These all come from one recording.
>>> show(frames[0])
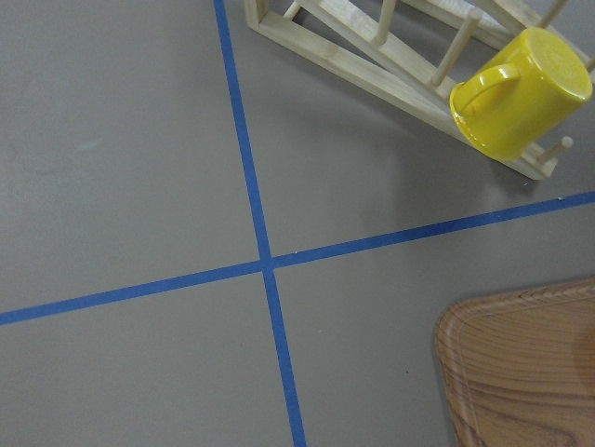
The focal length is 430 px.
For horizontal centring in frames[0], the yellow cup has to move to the left.
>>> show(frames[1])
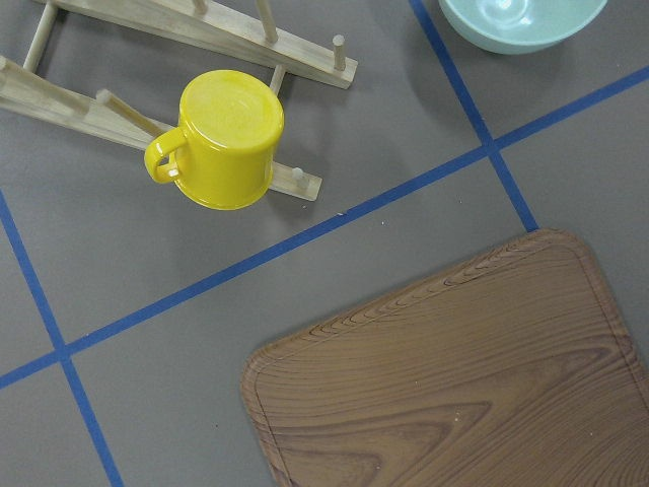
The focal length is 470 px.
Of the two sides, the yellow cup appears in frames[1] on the left.
